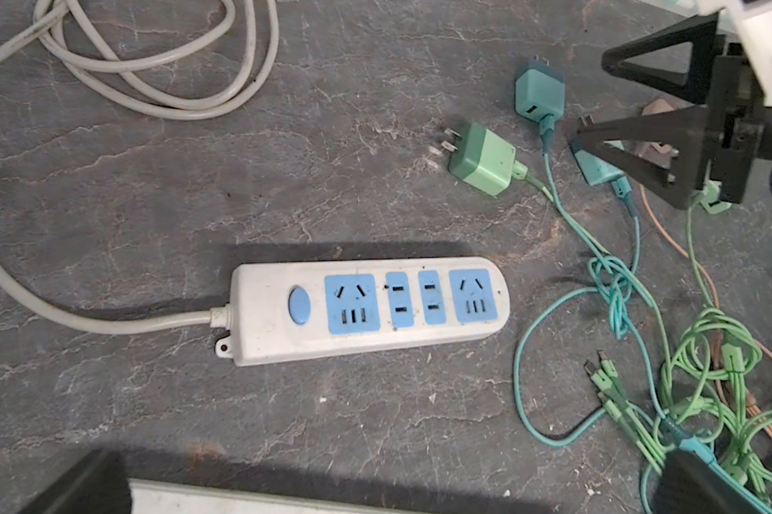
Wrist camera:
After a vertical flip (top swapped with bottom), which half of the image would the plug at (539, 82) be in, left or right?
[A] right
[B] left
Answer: [A]
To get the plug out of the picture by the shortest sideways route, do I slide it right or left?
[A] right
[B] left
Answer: [A]
